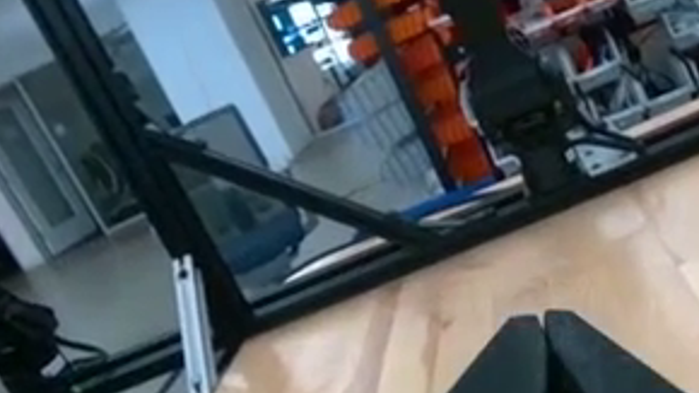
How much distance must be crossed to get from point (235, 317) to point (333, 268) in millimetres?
113

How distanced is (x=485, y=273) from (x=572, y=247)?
0.276 ft

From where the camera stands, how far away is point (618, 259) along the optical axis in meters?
0.583

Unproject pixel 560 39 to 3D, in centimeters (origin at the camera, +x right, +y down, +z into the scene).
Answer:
(64.2, -47.5, 230.4)

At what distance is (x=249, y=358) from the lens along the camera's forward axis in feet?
2.564

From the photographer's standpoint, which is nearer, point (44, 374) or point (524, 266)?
point (524, 266)

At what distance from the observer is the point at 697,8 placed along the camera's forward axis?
2.184m

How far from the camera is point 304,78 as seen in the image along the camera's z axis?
5065 millimetres

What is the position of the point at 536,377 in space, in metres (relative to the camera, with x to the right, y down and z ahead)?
(0.020, 0.019, 0.080)

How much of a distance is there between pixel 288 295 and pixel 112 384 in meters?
0.214

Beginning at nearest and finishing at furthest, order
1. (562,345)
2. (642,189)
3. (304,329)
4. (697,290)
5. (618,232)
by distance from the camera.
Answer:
1. (562,345)
2. (697,290)
3. (618,232)
4. (642,189)
5. (304,329)

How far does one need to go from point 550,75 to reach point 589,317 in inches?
11.16

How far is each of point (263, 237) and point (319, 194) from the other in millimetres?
2948

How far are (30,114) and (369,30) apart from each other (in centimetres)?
301.6

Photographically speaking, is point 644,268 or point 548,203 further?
point 548,203

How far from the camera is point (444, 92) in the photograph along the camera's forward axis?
283.2 cm

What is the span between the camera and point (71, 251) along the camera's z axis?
5274 millimetres

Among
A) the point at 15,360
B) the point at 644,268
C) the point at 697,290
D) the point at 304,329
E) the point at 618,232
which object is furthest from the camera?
the point at 15,360

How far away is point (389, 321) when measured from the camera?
2.269 feet

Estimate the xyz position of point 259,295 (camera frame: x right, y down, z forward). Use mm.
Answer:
(-96, 109, 881)

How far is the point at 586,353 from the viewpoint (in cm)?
8.6

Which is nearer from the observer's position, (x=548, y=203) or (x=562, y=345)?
(x=562, y=345)

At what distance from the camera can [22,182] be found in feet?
16.989
